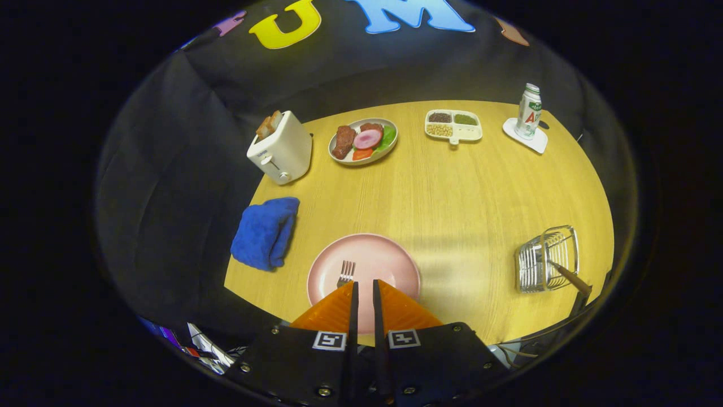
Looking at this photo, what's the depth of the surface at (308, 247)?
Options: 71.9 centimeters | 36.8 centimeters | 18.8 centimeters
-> 36.8 centimeters
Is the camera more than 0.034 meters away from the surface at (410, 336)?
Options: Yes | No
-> Yes
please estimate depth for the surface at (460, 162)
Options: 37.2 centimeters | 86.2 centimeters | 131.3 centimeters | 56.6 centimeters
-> 37.2 centimeters
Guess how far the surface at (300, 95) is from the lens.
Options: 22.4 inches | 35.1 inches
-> 22.4 inches
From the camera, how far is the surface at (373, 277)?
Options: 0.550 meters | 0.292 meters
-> 0.292 meters
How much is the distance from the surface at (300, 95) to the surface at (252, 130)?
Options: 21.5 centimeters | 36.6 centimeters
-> 36.6 centimeters
